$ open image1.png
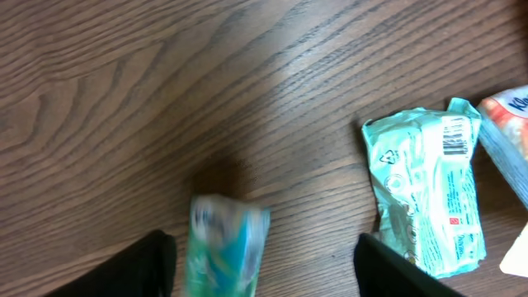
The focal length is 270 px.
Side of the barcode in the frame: right.
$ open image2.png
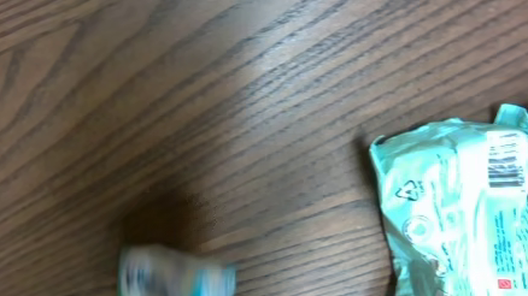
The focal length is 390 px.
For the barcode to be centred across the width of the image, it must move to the left.
